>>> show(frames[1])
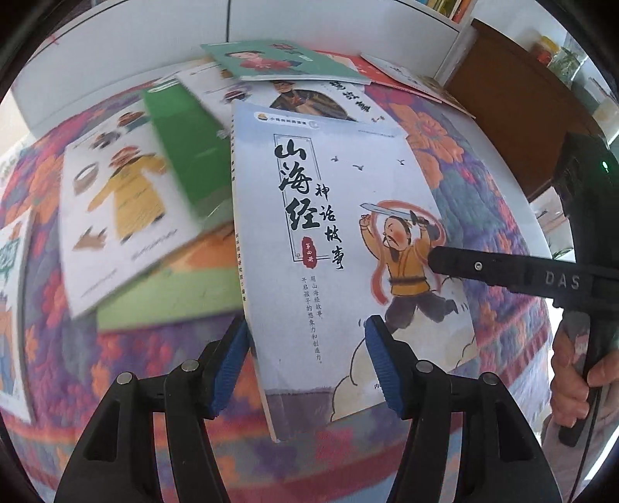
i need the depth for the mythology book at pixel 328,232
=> 15.0 cm.
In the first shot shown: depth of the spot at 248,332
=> 10.8 cm.
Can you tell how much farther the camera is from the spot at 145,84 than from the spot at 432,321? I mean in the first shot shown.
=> 5.6 cm.
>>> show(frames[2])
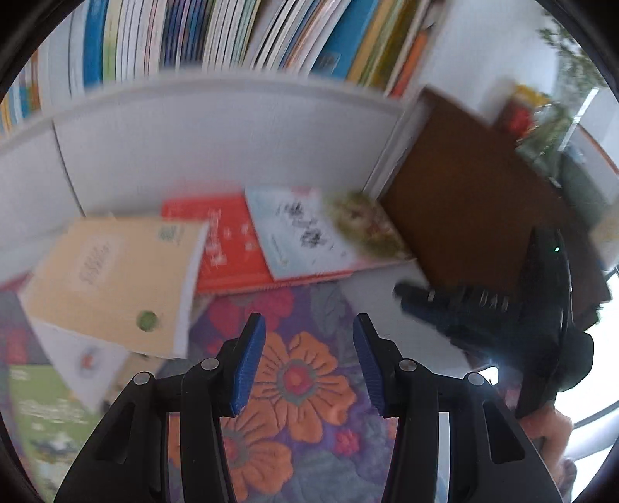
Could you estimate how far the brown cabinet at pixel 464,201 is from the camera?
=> 27.1 cm.
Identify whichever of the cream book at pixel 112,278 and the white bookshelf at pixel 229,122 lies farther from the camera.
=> The white bookshelf.
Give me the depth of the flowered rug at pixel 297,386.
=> 19.7 cm.
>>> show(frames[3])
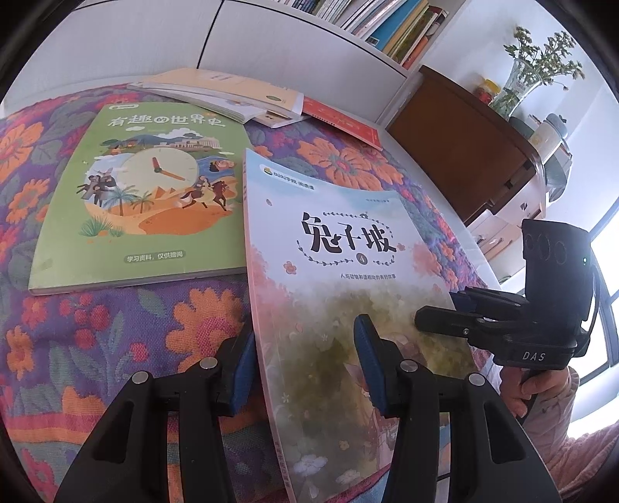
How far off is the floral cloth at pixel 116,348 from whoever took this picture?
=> 7.4 cm.
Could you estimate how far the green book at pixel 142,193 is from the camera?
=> 12.1 cm.
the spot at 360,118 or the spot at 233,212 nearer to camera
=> The spot at 233,212.
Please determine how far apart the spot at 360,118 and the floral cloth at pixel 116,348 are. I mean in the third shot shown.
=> 63.8 cm.
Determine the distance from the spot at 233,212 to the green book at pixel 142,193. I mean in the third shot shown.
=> 6.3 cm.
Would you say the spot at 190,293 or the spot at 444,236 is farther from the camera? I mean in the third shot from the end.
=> The spot at 444,236.
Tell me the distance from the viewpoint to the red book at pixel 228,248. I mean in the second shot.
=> 26.3 cm.
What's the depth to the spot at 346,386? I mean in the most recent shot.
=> 11.1 cm.
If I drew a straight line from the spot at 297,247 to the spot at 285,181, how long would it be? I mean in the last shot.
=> 6.4 cm.
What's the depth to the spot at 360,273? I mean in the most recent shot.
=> 16.3 cm.
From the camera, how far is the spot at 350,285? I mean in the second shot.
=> 28.2 cm.
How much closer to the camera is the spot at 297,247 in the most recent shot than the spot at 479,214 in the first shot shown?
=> 8.0 cm.
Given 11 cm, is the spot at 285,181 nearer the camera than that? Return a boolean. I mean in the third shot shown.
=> False
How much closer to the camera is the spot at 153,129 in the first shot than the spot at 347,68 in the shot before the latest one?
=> 7.5 cm.
